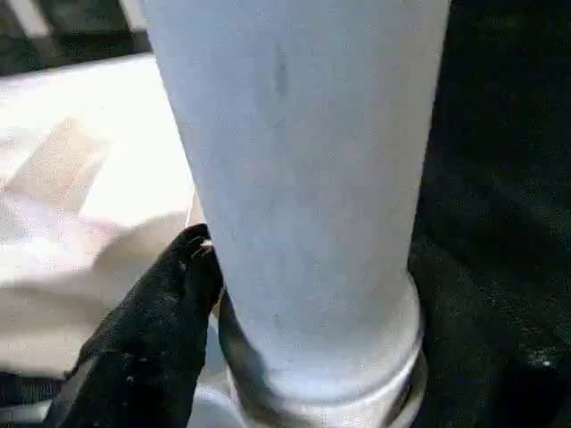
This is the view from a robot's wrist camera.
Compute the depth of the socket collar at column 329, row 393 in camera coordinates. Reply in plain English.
Close to 7.8 centimeters.
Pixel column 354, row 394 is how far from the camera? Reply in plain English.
Maybe 7.8 centimeters.
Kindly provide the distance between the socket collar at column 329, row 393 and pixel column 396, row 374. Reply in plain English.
Looks like 1.6 centimeters.
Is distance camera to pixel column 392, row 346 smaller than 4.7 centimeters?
Nope
